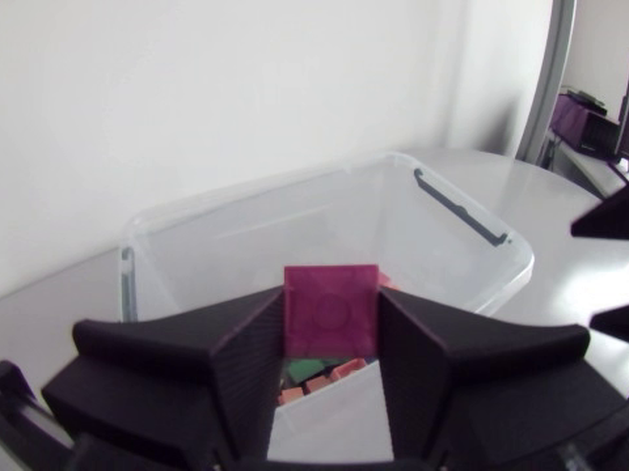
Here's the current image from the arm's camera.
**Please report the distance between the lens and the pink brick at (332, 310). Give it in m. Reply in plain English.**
Along the camera's viewing axis, the pink brick at (332, 310) is 0.086 meters out.

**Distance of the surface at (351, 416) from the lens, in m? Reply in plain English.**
The surface at (351, 416) lies at roughly 0.259 meters from the camera.

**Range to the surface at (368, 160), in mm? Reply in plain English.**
The camera is separated from the surface at (368, 160) by 289 millimeters.

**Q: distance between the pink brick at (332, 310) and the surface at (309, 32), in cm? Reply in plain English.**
distance from the pink brick at (332, 310) to the surface at (309, 32) is roughly 48.7 centimeters

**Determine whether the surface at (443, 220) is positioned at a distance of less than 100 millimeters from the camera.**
No.

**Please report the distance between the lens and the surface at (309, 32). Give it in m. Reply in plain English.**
The distance between the lens and the surface at (309, 32) is 0.412 meters.

